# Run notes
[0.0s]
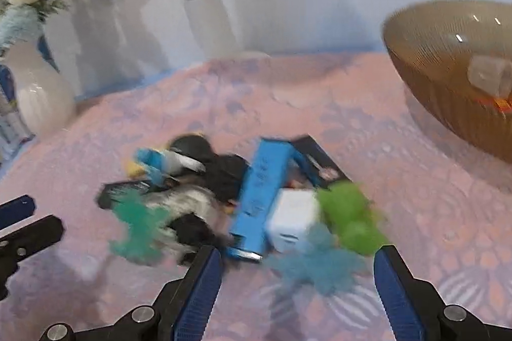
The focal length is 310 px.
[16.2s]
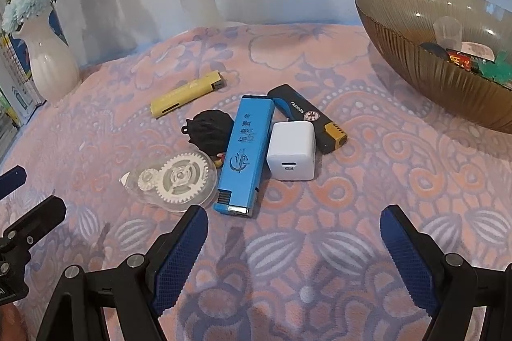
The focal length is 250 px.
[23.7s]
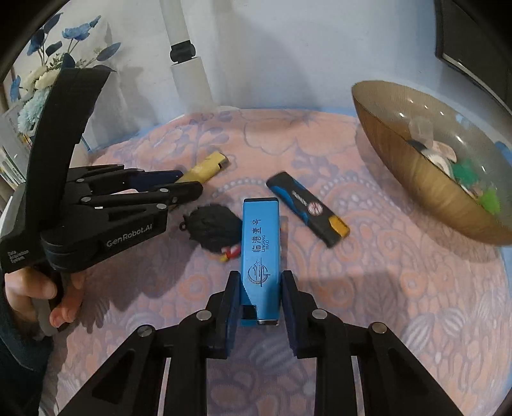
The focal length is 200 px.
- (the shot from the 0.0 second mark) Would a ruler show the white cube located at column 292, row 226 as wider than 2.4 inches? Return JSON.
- {"answer": false}
